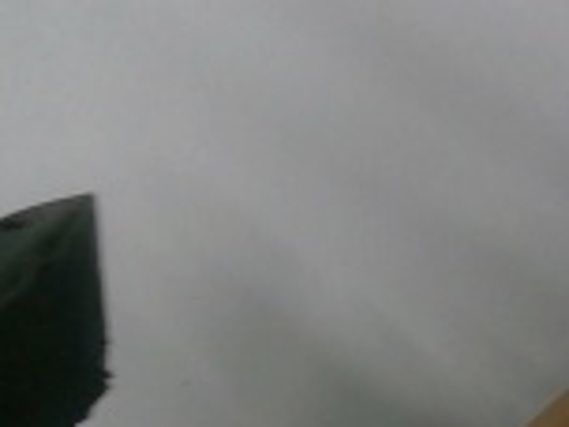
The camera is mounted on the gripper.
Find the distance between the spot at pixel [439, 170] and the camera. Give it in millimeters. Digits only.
151

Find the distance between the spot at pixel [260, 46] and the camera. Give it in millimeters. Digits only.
168

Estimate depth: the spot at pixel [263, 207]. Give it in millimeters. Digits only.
154

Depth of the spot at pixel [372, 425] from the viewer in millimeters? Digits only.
137

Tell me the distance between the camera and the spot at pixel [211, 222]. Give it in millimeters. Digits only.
155

